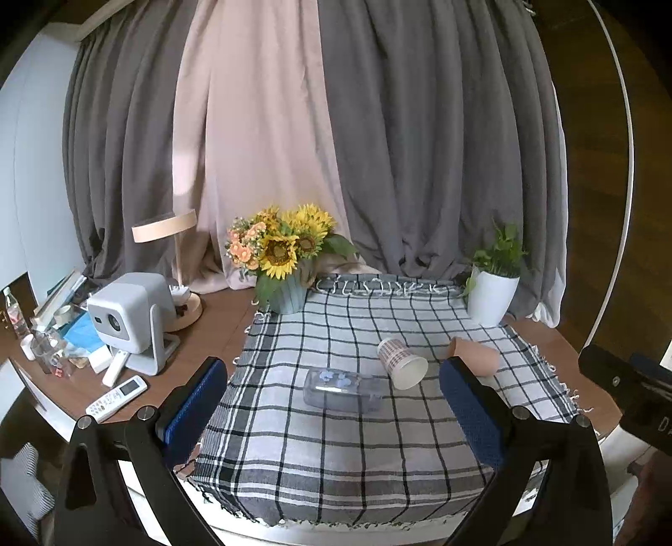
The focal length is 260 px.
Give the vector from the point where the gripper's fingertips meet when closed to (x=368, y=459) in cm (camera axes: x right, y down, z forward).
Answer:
(5.4, 22.1, 18.3)

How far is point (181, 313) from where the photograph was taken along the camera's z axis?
60.1cm

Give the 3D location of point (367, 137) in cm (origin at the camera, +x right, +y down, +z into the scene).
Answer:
(9.0, -37.5, 57.8)

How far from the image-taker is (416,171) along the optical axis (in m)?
0.618

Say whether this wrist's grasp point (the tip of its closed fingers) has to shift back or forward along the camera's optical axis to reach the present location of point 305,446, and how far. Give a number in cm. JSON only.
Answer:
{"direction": "forward", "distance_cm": 20.6}

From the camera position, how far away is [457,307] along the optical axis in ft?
2.317

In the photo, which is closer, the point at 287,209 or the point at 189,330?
the point at 189,330

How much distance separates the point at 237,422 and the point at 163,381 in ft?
0.672

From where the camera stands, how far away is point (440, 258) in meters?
0.705

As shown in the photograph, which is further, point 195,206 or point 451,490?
point 195,206

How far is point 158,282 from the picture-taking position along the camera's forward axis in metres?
0.451

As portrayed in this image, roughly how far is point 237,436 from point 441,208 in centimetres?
69.1

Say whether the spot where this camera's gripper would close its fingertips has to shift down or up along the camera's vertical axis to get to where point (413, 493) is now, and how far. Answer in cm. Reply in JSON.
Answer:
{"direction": "down", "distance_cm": 25.0}

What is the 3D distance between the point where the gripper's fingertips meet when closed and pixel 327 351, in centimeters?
42.7

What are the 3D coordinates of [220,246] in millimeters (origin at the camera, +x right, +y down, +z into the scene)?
(-338, -117, 726)

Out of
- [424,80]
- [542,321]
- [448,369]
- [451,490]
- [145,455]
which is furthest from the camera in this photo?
[542,321]

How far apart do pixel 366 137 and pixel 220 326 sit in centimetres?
61.2

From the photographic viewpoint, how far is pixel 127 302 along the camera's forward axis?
0.365m

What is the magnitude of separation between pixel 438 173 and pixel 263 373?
64.2 cm

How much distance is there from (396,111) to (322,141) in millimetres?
219

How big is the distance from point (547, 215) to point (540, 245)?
8.9 cm

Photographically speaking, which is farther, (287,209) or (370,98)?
(287,209)

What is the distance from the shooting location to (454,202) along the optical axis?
2.010ft

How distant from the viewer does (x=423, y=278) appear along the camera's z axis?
77.5 cm

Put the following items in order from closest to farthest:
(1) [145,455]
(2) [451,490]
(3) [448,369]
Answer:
(1) [145,455], (3) [448,369], (2) [451,490]

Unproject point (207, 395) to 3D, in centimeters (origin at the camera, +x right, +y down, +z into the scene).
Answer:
(-4.8, 4.3, 8.5)

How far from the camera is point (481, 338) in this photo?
0.570 meters
